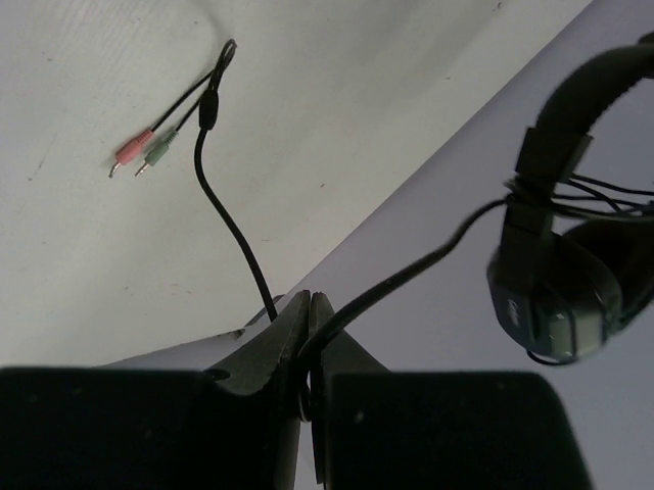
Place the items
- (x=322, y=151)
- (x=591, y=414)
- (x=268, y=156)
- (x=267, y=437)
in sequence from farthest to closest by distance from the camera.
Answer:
(x=591, y=414) → (x=322, y=151) → (x=268, y=156) → (x=267, y=437)

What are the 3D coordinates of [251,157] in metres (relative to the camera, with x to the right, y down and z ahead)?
(-0.074, -0.092, 0.395)

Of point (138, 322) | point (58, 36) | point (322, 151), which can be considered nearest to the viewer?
point (58, 36)

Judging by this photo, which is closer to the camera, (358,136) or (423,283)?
(358,136)

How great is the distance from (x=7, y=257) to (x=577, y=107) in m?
0.399

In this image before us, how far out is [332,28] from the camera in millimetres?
321

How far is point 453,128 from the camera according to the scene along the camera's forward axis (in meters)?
0.637

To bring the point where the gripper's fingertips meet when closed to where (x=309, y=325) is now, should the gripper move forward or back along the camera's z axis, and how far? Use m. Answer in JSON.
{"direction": "back", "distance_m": 0.042}

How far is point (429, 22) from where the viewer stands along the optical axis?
15.29 inches

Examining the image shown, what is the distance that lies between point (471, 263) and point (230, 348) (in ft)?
1.756

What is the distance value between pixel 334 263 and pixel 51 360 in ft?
1.554

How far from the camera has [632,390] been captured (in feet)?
1.815

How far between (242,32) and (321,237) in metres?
0.431

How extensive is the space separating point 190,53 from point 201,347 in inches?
25.94

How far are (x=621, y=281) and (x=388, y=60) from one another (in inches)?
11.25

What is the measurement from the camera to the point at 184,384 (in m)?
0.032

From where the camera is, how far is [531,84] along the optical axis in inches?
24.16

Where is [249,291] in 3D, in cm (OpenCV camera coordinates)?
(-13.3, 6.9, 68.9)

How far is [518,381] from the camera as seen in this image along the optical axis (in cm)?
3.2

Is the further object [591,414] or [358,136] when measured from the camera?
[591,414]

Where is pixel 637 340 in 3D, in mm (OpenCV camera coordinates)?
(431, 124, 550)

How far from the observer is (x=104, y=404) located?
31 mm

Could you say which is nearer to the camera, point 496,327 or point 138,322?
point 138,322

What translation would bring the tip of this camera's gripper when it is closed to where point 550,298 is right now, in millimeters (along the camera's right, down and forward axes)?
(132, 10, 75)

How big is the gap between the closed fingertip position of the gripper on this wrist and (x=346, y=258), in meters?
0.621

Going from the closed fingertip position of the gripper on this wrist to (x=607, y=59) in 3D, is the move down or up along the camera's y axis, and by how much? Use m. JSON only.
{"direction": "up", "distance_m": 0.112}

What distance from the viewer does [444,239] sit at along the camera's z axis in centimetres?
68.0
